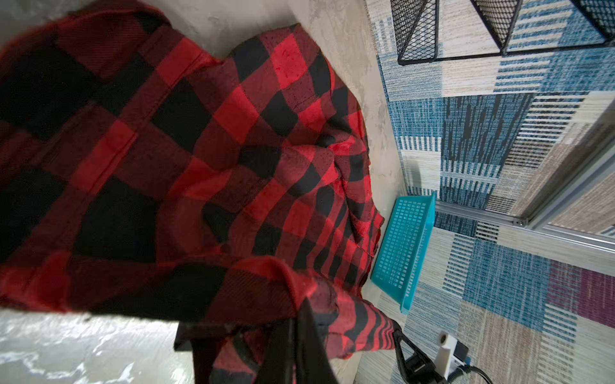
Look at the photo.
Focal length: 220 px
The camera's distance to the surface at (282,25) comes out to 23 cm.
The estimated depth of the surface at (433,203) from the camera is 73 cm.
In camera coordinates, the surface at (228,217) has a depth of 19 cm.
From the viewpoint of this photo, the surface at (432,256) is 85 cm away.
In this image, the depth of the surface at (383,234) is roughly 70 cm.
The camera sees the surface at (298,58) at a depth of 22 cm.
